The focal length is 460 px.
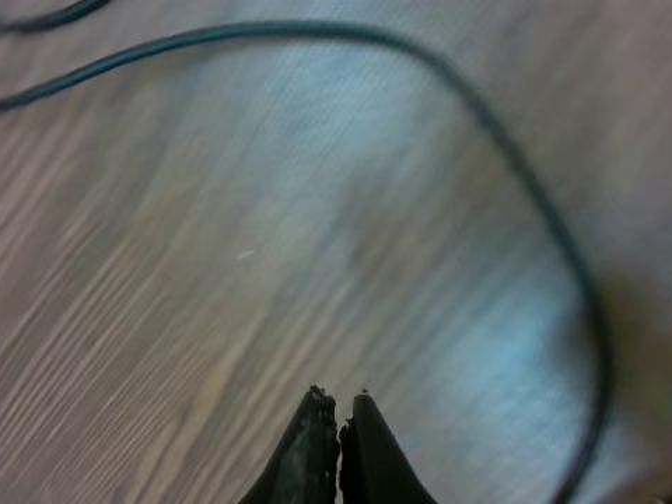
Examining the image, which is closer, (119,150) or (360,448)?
(360,448)

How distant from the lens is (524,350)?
0.205m

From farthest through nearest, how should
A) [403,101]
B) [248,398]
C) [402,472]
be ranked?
[248,398]
[403,101]
[402,472]

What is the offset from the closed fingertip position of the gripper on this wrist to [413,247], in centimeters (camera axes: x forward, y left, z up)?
(10.6, -3.2, 3.7)

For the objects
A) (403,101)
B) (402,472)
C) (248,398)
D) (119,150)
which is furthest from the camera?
(248,398)

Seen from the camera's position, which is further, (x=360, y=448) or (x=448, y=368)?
(x=448, y=368)

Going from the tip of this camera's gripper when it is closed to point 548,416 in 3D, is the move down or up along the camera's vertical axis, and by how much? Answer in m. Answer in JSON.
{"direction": "down", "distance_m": 0.044}

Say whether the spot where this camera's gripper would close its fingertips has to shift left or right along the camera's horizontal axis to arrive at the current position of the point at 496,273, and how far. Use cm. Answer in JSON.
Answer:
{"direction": "right", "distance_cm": 6.8}

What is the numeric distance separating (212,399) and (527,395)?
0.155 metres

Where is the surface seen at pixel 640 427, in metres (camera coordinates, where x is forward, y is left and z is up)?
(0.206, -0.142, -0.082)

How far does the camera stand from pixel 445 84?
0.598 feet

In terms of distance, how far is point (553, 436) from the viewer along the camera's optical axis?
21.3cm

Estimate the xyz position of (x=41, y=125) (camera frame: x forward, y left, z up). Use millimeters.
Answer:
(210, 135, 58)

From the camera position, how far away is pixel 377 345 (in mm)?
214

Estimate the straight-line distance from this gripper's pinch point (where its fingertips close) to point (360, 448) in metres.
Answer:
0.028

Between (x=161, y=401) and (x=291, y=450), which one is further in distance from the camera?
(x=161, y=401)

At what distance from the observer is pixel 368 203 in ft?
0.652

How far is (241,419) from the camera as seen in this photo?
0.770ft

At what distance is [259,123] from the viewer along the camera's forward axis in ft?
0.644

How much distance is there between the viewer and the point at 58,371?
0.243 meters

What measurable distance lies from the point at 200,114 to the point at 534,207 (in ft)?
0.488

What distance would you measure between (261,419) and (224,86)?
16.1cm

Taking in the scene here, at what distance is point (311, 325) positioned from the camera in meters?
0.217

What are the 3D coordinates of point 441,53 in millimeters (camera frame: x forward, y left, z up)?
(180, -43, 79)

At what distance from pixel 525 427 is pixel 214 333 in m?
0.157

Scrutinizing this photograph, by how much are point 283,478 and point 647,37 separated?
0.200m

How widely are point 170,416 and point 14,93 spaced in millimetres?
172
